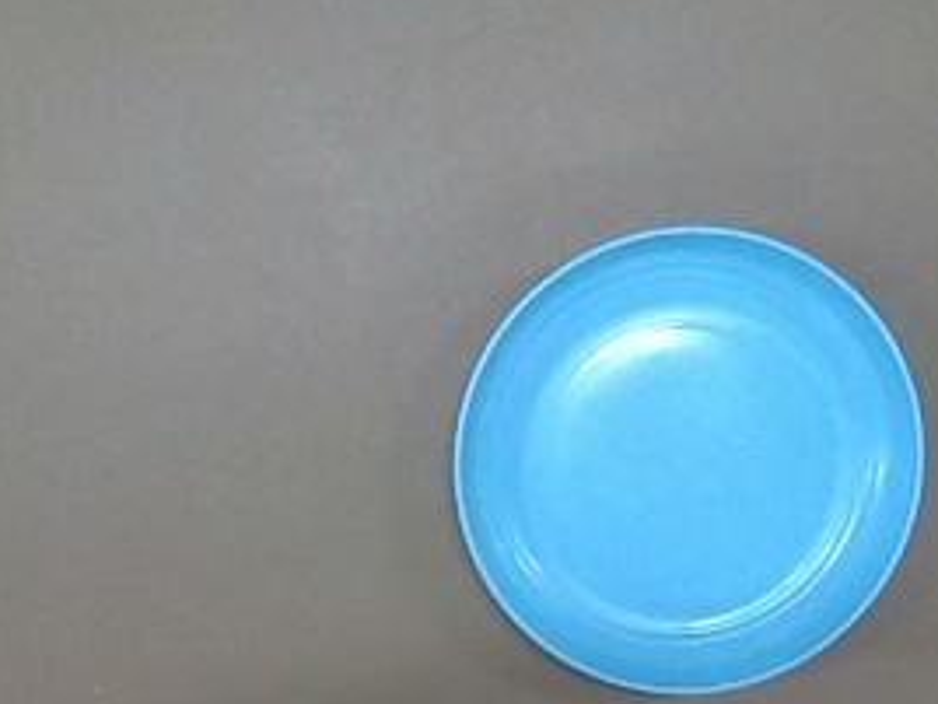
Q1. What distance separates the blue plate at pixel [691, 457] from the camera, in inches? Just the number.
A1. 23.2

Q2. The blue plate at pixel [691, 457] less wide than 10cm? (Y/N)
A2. N

